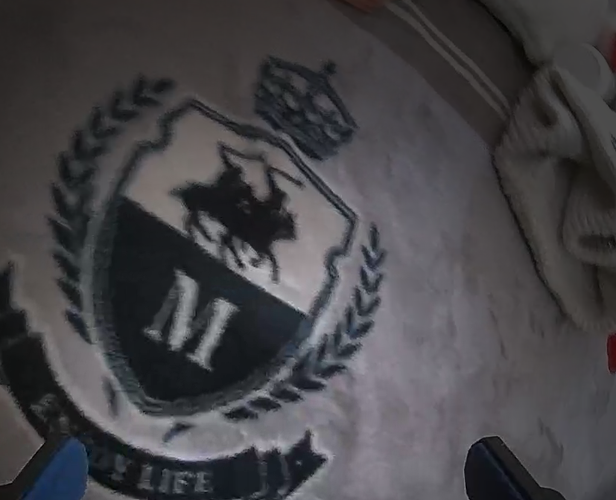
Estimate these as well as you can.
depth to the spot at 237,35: 19.5 cm.
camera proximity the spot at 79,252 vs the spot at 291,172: The spot at 79,252.
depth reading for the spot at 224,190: 18.6 cm.
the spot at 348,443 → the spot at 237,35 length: 19.6 cm.
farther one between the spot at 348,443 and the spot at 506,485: The spot at 348,443.
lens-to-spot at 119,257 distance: 16.2 cm.
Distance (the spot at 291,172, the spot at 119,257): 8.3 cm.
